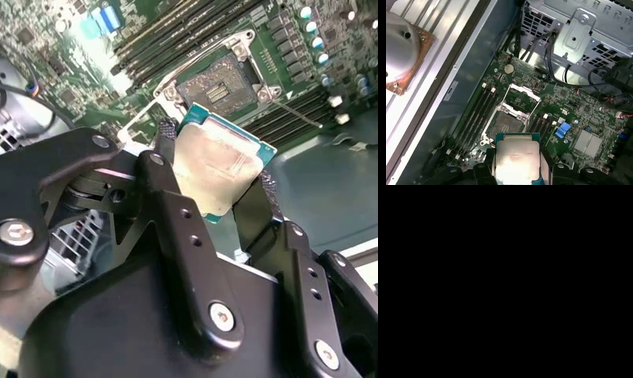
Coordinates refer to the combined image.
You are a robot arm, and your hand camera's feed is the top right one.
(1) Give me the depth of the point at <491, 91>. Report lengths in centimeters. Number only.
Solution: 30.6
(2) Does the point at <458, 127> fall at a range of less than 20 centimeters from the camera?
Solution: no
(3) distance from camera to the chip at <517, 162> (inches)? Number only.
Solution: 5.8
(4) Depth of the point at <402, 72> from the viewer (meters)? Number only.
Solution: 0.320
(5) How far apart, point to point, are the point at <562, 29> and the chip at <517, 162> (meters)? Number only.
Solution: 0.210
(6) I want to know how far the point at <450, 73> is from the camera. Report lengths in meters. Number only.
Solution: 0.170
